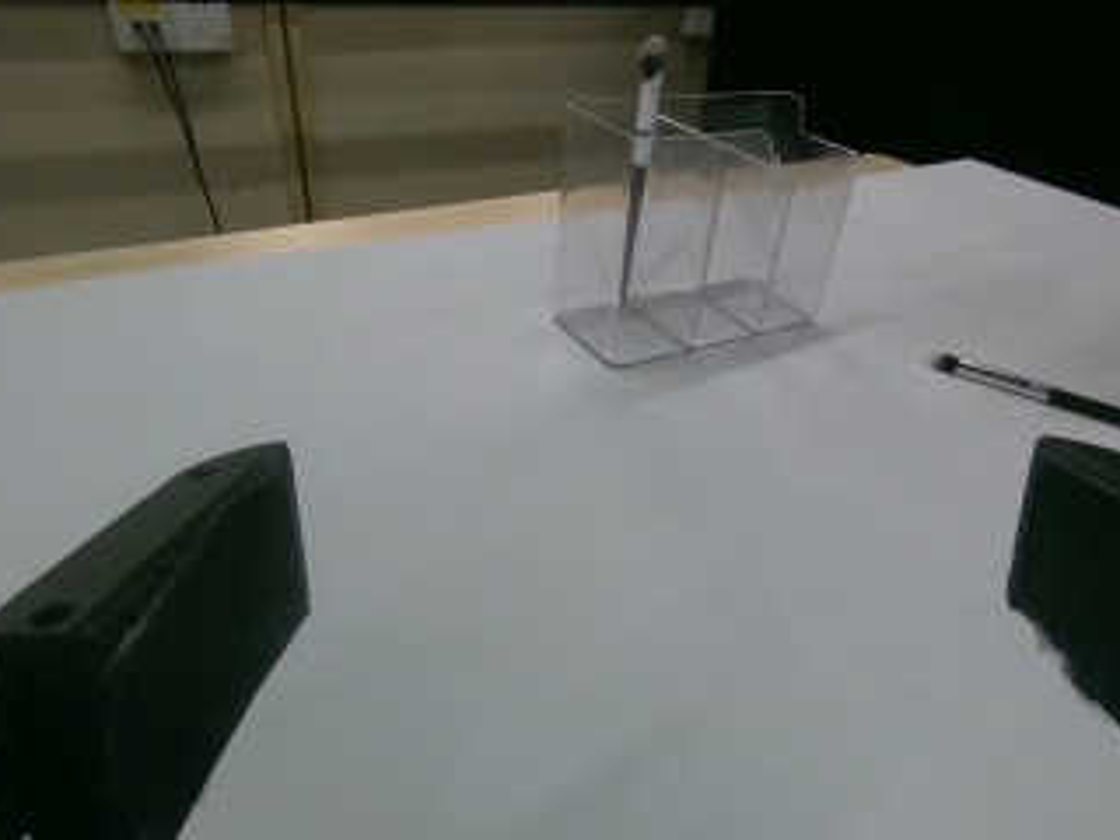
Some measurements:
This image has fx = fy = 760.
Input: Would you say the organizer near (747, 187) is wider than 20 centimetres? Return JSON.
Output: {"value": false}
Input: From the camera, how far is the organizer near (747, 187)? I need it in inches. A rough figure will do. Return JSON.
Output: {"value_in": 12}
